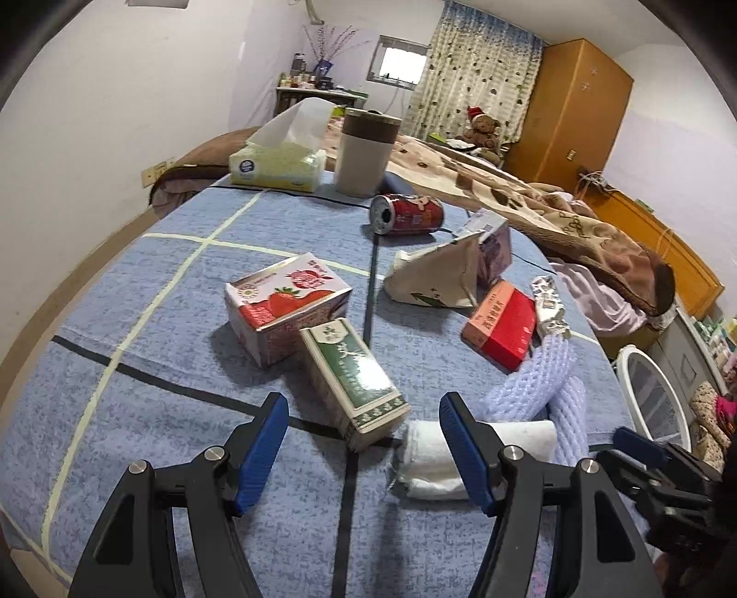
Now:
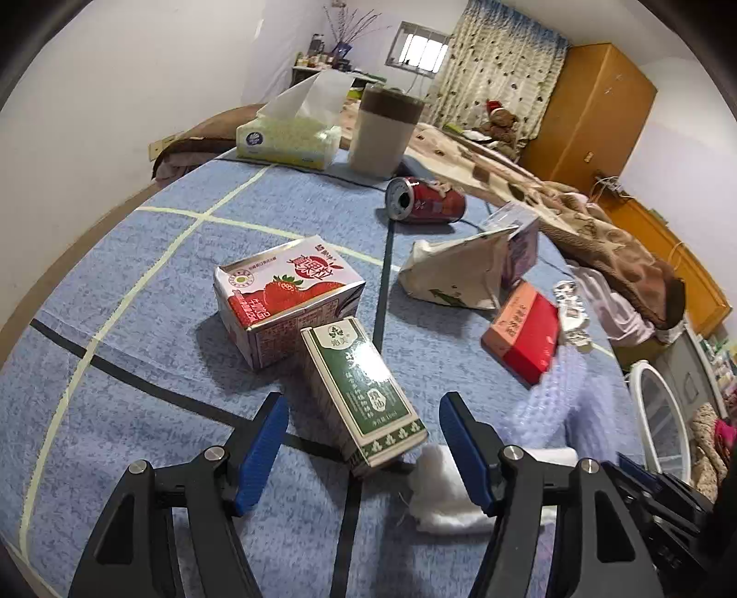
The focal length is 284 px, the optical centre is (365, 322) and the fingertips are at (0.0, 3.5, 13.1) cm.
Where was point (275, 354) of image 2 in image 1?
[280, 352]
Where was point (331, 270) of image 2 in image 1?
[323, 281]
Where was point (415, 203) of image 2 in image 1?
[396, 217]
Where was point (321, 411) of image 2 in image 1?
[319, 396]
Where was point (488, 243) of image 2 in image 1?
[460, 247]
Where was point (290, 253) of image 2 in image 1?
[287, 269]
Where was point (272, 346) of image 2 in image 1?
[277, 345]
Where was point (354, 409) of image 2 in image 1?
[346, 389]
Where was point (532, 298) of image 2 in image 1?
[509, 294]
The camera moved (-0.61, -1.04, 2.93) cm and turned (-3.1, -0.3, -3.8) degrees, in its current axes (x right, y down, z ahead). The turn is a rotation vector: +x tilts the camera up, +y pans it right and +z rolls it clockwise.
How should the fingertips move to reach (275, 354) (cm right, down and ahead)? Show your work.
Match in image 1: (280, 352)
Lens distortion: small
With the camera's turn undone = (280, 352) rotated by (3.1, 0.3, 3.8) degrees = (281, 331)
Parallax in y = 331 - 354 = -23 px
Pixels from centre = 331 - 322 = 9 px
Depth = (focal length * move down - pixels from centre * move ahead) / parallax = (284 * (-1.04) - 9 * 2.93) / (-23) = (-295.36 - 26.37) / (-23) = -321.73 / (-23) = 14.0 cm
Right of the camera: about -4.6 cm
Down from the camera: about 1.6 cm
From the fingertips = (right, down, depth) - fingertips = (-4.6, 1.6, 14.0) - (0.0, 3.5, 13.1) = (-4.6, -1.9, 0.9) cm
Between the fingers? maybe
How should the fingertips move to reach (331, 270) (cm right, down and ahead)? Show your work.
Match in image 1: (323, 281)
Lens distortion: small
With the camera's turn undone = (323, 281) rotated by (3.1, 0.3, 3.8) degrees = (327, 263)
Parallax in y = 263 - 270 = -7 px, too small to triangulate
Depth: about 15.4 cm
Right of the camera = (x - centre x) * depth / focal length = (331 - 365) * 15.4 / 284 = -1.8 cm
Down from the camera = (y - centre y) * depth / focal length = (270 - 322) * 15.4 / 284 = -2.8 cm
From the fingertips = (right, down, depth) - fingertips = (-1.8, -2.8, 15.4) - (0.0, 3.5, 13.1) = (-1.8, -6.3, 2.3) cm
Between the fingers? no
